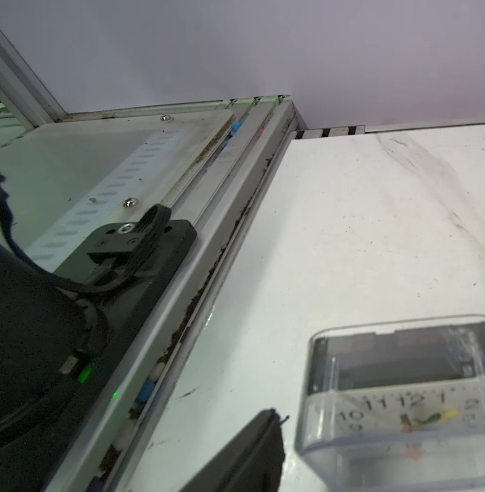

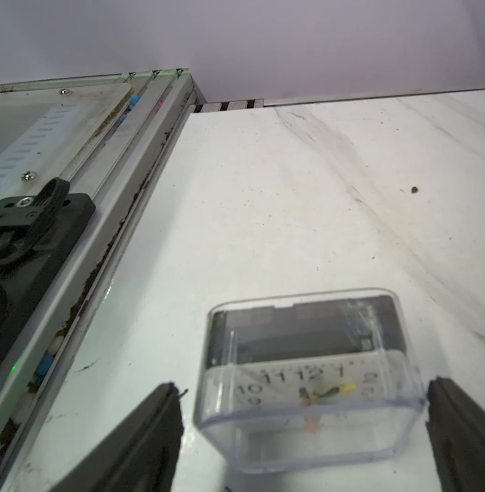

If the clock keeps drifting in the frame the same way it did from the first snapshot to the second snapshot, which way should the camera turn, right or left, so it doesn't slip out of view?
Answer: Left.
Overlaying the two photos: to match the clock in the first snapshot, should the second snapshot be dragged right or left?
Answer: Right.
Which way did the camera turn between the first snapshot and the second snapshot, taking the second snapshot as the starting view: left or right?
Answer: Left.
